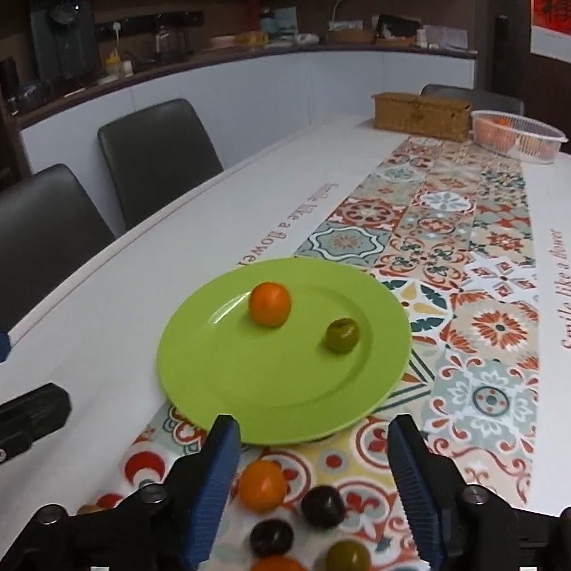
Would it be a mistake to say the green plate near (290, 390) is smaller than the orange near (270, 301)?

Yes.

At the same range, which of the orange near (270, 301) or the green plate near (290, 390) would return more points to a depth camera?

The green plate.

